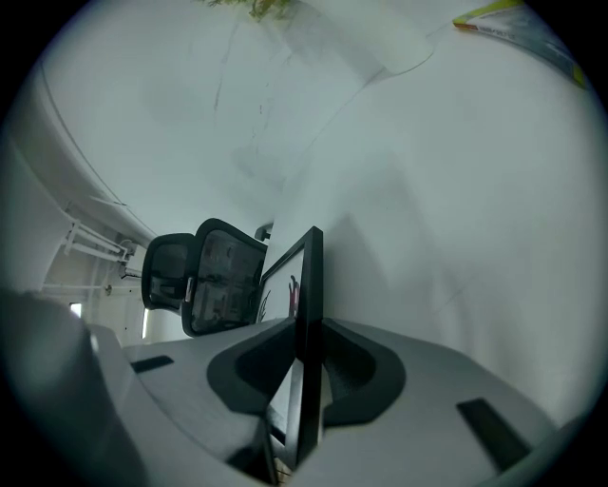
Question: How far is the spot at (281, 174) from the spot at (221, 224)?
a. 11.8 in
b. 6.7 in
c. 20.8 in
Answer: a. 11.8 in

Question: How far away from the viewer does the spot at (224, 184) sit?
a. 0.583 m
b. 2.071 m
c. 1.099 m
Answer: a. 0.583 m

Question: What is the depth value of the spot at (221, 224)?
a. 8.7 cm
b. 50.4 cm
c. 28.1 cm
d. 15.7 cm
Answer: b. 50.4 cm

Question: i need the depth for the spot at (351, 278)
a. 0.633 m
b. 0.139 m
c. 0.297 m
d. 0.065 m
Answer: b. 0.139 m

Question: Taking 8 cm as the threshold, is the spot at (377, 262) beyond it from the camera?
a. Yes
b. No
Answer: a. Yes

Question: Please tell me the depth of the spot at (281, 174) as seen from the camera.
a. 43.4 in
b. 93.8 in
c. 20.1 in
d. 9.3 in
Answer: c. 20.1 in

